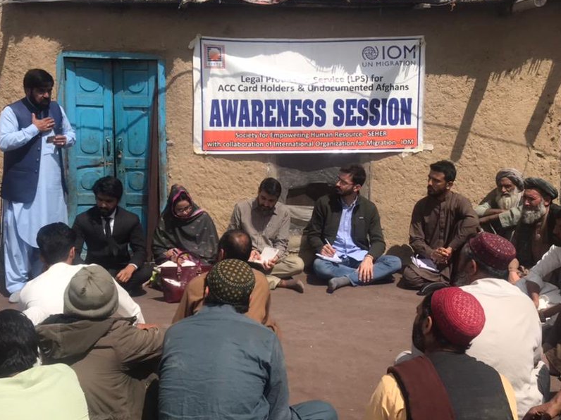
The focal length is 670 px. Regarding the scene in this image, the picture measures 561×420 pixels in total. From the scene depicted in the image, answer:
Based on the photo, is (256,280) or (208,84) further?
(208,84)

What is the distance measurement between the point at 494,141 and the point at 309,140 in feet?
5.90

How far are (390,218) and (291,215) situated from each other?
977mm

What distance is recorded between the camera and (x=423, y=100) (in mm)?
6484

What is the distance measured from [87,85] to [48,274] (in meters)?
3.25

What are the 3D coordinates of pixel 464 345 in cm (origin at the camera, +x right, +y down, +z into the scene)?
(63, 46, 231)

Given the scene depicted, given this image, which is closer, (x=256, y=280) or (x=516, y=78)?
(x=256, y=280)

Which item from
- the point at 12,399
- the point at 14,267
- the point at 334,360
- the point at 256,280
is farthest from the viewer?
the point at 14,267

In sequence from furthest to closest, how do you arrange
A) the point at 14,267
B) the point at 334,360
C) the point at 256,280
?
1. the point at 14,267
2. the point at 334,360
3. the point at 256,280

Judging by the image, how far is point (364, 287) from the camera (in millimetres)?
6103

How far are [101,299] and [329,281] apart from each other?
3479mm

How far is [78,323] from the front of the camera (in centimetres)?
273

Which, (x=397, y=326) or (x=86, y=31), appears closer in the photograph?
(x=397, y=326)

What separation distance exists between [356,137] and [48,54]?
3.01m

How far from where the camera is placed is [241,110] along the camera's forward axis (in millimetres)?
6416

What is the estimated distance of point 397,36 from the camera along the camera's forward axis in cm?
636

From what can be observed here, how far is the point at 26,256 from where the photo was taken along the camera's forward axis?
553cm

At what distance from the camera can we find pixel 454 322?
2.26 m

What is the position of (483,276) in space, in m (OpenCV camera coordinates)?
(0.97, 0.32, 3.24)

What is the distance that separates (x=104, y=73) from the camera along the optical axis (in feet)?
20.4

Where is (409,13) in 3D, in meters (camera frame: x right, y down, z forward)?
(1.23, -1.88, 6.31)

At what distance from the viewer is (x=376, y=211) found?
629 cm

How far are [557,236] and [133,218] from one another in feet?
10.8
